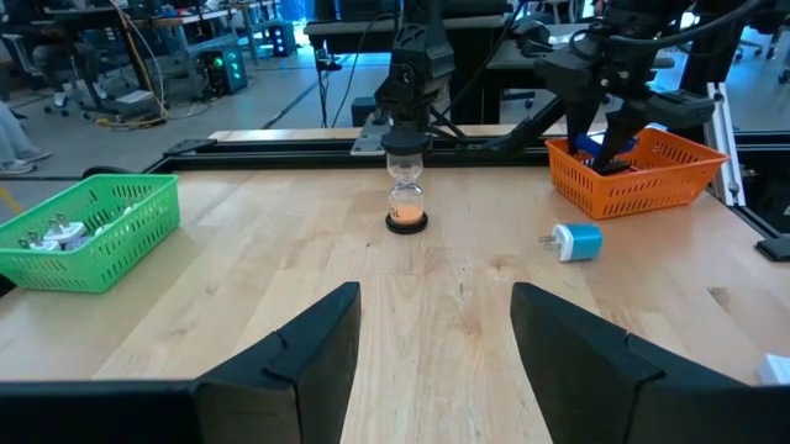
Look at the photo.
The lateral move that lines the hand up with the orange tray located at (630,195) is twenty-two centimetres to the right.
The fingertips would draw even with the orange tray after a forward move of twenty-nine centimetres.
